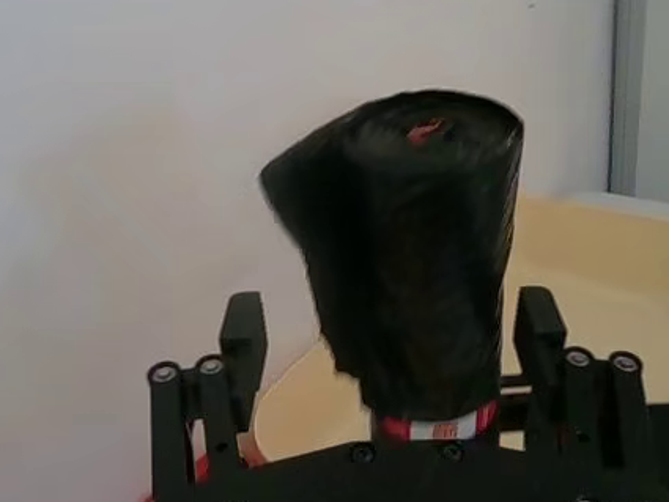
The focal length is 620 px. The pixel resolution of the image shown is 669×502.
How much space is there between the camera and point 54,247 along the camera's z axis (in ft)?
0.99

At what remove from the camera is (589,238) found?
55.2cm

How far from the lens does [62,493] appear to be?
328mm

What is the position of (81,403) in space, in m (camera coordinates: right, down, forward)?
(-0.130, 0.079, 0.326)

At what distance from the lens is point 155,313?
1.144 feet

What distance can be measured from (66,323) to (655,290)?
0.47m

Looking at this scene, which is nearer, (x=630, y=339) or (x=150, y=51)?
(x=150, y=51)

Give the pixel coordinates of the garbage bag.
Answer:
[414, 247]

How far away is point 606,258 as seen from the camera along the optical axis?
1.800 feet

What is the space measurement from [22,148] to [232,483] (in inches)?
8.98

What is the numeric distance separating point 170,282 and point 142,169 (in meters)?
0.07

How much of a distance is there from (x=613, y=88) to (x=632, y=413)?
40.11 inches

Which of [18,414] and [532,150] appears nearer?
[18,414]

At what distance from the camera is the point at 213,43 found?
34.7 centimetres

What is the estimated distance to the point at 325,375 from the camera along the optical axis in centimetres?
45.2

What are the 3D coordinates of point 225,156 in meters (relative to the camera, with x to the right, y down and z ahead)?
(-0.063, -0.055, 0.366)

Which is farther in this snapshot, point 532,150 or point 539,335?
point 532,150

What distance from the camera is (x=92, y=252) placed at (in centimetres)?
31.5
